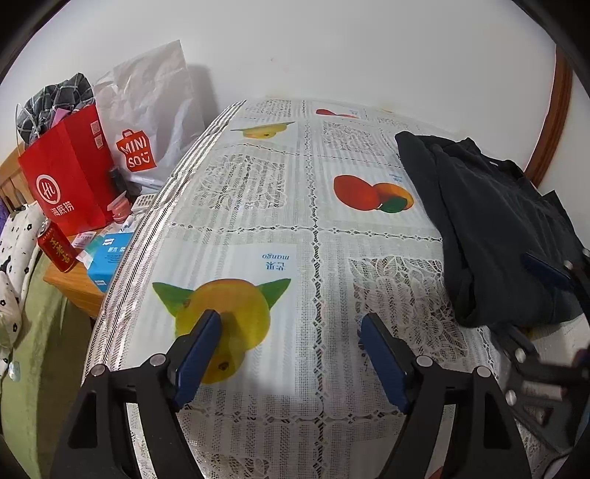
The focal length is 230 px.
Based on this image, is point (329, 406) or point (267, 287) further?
point (267, 287)

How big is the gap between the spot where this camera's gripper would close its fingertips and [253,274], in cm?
3.3

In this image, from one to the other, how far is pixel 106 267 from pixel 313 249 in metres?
0.31

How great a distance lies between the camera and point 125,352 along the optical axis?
0.10 m

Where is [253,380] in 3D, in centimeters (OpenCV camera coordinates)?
(-1.9, 6.2, 9.8)

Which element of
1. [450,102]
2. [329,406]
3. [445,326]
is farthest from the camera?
[450,102]

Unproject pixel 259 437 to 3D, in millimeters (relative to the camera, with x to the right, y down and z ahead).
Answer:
(-15, 85, 79)

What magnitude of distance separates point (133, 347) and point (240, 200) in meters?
0.14

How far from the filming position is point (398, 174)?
0.748 feet

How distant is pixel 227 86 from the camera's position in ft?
1.25

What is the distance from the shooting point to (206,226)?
0.16m

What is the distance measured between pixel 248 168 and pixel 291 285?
0.14m

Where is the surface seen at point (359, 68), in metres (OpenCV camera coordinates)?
(0.142, -0.391, 0.341)

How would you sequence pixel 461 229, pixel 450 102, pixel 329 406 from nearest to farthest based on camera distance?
pixel 329 406
pixel 461 229
pixel 450 102

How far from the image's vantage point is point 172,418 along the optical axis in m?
0.05

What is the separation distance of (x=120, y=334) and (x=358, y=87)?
550mm

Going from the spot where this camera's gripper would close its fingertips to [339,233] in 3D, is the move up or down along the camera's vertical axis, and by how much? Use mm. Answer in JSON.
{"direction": "up", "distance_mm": 50}

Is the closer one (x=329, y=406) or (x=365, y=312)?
(x=329, y=406)

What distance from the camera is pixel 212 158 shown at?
224mm

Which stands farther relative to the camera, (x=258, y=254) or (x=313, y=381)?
(x=258, y=254)

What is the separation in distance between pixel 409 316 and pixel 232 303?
0.347 feet

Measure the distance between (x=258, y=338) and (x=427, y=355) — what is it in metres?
0.10

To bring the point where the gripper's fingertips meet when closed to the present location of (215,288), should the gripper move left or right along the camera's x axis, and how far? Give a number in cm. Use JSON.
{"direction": "left", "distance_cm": 4.5}

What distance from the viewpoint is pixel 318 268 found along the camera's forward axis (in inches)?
5.59

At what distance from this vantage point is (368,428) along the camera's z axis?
0.08m

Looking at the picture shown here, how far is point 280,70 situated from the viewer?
0.36 metres

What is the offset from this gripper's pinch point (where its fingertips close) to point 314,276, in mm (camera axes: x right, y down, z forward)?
(14, -22, 8)
